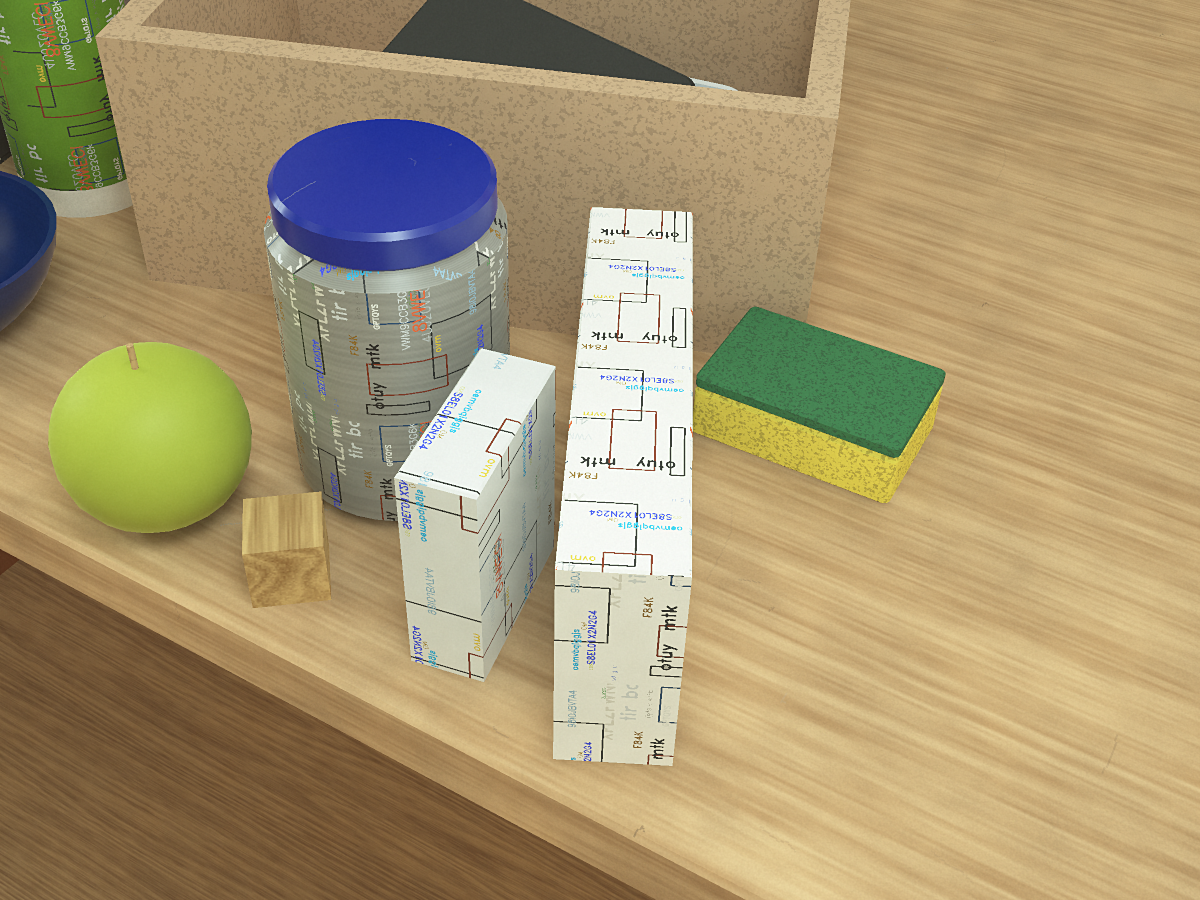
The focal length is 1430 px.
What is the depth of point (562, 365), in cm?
62.1
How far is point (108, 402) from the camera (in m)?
0.50
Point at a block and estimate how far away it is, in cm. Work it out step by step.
Location: (286, 549)
Opposite edges: (280, 495), (290, 603)
Span in the image = √((290 - 280)² + (603 - 495)²) = 108 px
Actual span ≈ 3.9 cm
Distance = focal length · actual span / span in the image = 1430 · 3.9 / 108 = 51.6 cm
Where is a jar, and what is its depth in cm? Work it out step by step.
Location: (381, 293)
Opposite edges: (280, 335), (508, 300)
Span in the image = √((508 - 280)² + (335 - 300)²) = 231 px
Actual span ≈ 8.1 cm
Distance = focal length · actual span / span in the image = 1430 · 8.1 / 231 = 50.1 cm
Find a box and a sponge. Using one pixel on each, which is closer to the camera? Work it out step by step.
Box: pixel (478, 512), depth ≈ 43.7 cm
Sponge: pixel (817, 402), depth ≈ 55.9 cm
Depths: 43.7 < 55.9
Answer: box
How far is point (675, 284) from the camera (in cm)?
51.1
